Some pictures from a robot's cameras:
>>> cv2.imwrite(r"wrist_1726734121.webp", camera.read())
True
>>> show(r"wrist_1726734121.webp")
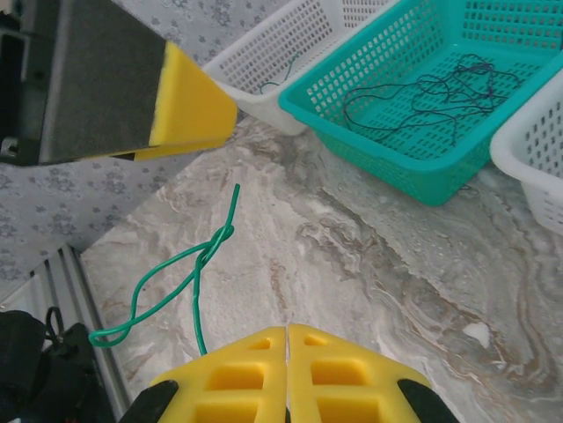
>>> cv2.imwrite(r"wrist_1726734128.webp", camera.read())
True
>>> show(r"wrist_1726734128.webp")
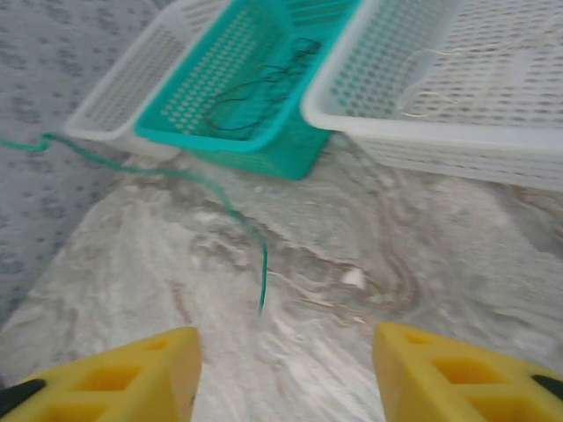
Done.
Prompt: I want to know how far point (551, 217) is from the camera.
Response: 25.7 centimeters.

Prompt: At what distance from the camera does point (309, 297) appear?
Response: 31.8 centimeters.

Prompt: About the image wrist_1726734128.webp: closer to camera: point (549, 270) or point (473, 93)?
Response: Point (549, 270).

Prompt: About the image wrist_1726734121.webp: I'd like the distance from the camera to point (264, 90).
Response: 69.3 centimeters.

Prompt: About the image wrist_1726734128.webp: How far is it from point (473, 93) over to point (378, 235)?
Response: 17.7 centimeters.

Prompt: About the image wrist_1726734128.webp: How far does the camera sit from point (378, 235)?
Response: 31.8 centimeters.

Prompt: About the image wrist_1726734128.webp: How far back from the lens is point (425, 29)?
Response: 39.5 centimeters.

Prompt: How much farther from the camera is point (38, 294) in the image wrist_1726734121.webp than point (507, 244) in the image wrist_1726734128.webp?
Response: 29.9 centimeters.

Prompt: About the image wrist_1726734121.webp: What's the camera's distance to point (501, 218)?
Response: 34.5 centimeters.

